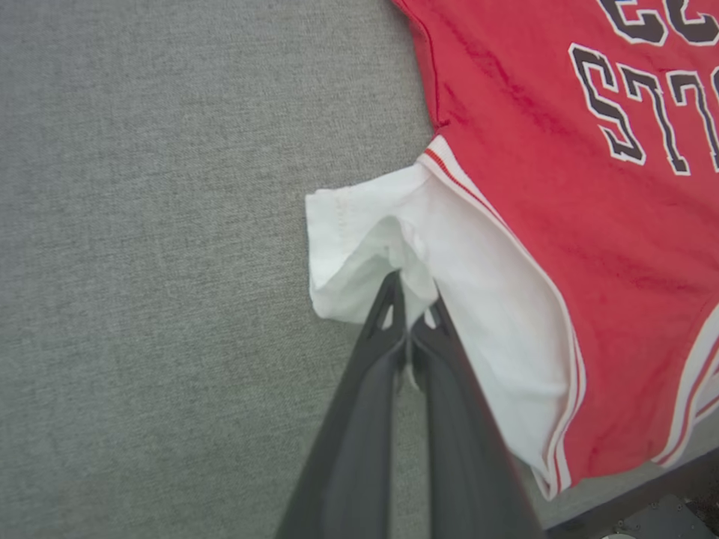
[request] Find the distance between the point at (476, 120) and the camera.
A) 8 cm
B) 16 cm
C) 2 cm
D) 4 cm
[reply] B
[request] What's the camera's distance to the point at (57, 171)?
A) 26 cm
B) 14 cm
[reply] B
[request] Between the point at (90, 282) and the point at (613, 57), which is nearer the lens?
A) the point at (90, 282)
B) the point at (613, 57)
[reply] A
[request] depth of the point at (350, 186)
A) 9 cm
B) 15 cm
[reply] B
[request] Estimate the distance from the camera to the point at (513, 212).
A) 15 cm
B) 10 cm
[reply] A
